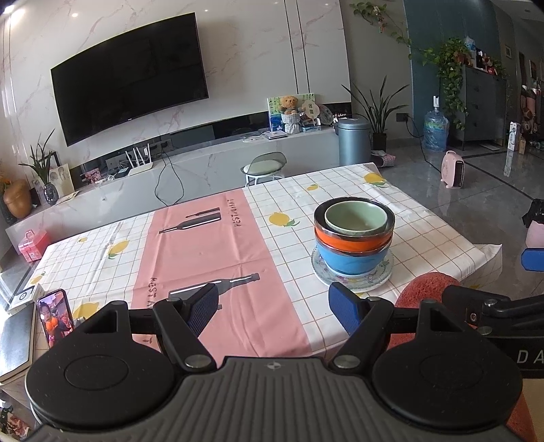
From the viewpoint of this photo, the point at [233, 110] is 1.73 metres away.
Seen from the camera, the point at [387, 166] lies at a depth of 1.79 metres.
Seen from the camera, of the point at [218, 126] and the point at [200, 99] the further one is the point at [218, 126].
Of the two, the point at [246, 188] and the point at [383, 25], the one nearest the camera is the point at [246, 188].
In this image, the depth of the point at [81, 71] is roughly 1.16 metres.
